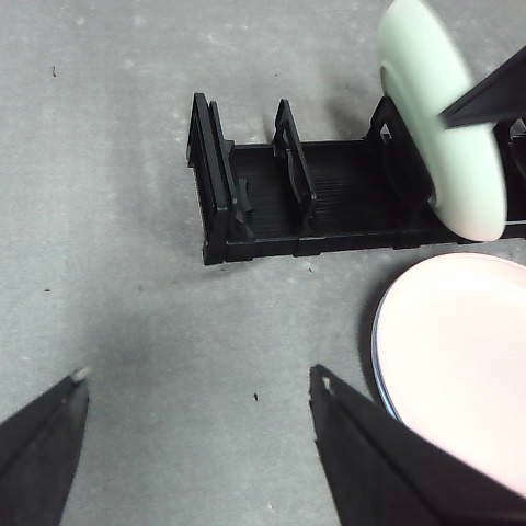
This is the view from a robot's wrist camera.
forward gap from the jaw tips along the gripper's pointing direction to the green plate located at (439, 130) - 23 centimetres
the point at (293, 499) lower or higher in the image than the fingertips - lower
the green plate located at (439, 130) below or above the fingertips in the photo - above
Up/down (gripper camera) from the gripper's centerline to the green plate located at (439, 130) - up
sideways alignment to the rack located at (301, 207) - right by 8 centimetres
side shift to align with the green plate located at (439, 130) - right by 15 centimetres
